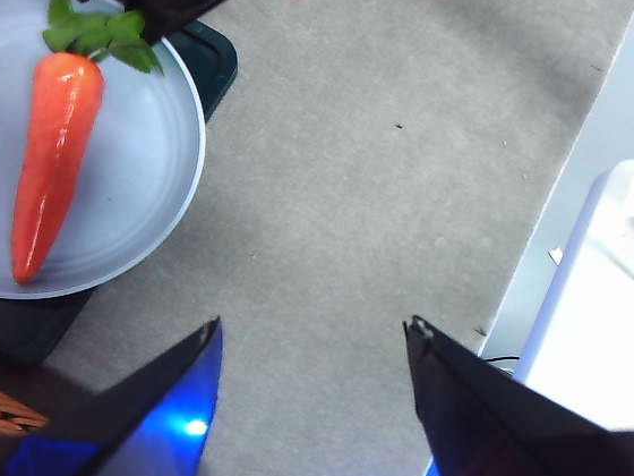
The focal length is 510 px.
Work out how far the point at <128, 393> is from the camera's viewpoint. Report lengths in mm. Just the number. 78
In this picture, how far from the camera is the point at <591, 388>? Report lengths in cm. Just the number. 35.0
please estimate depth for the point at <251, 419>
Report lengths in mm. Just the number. 325
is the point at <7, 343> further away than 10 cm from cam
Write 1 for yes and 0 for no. 1
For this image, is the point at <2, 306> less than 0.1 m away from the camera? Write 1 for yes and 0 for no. 0
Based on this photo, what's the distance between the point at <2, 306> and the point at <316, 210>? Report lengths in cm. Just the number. 20.3
